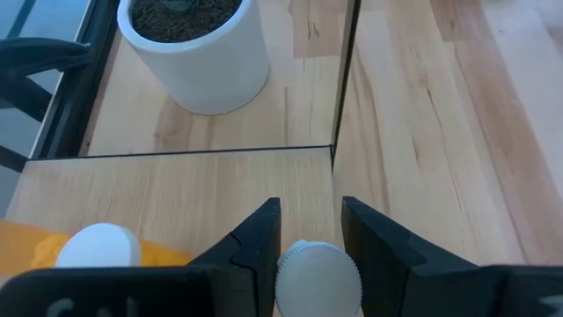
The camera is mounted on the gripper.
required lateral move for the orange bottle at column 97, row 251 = Left
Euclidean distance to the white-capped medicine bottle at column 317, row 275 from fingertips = 0.036 meters
